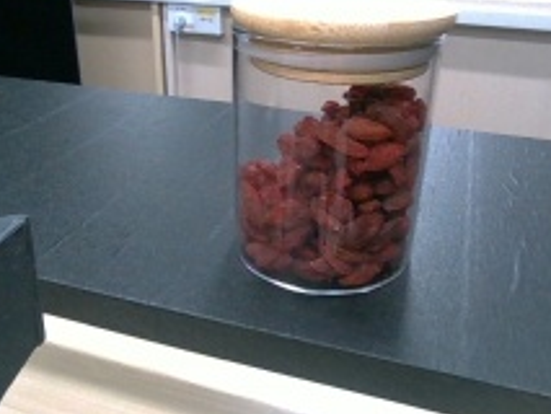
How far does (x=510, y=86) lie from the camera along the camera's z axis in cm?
144.9

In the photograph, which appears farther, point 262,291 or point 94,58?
point 94,58

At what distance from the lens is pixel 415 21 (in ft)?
0.59

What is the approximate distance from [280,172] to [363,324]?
6.1cm

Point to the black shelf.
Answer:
(32, 182)

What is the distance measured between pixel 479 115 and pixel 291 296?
4.638 ft

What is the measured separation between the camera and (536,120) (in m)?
1.46

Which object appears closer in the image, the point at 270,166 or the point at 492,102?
the point at 270,166

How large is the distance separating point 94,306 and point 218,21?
1488 millimetres

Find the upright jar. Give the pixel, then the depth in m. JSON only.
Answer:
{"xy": [340, 143], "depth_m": 0.191}

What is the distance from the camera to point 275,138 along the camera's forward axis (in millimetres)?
199

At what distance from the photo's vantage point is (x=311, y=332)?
0.20m

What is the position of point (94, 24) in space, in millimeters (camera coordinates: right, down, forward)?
(-563, -567, 1715)

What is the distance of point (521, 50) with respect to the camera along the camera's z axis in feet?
4.63

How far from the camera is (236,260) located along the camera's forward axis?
0.779 feet

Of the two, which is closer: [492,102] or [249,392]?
[249,392]

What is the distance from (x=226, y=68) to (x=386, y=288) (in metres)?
1.50

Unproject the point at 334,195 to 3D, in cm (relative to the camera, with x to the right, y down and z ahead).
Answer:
(2.1, -0.4, 19.7)

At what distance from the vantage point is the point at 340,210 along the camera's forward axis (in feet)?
0.65
